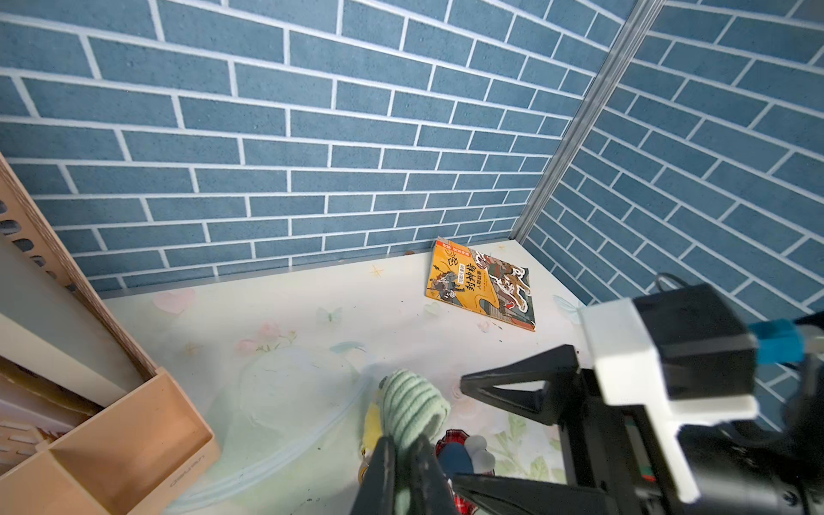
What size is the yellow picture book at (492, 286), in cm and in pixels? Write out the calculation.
Real span ≈ 22.8 cm
Opposite edges: (431, 266), (531, 299)
Span in the image = sqrt((531 - 431)^2 + (299 - 266)^2) = 105 px
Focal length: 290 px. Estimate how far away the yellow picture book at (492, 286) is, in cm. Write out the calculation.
Distance = focal length * real span / span in the image = 290 * 22.8 / 105 = 63.0 cm
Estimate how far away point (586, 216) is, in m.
0.685
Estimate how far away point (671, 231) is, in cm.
55.9
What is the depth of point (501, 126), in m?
0.583
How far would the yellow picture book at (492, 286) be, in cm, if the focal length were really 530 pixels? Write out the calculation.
Distance = focal length * real span / span in the image = 530 * 22.8 / 105 = 115.1 cm
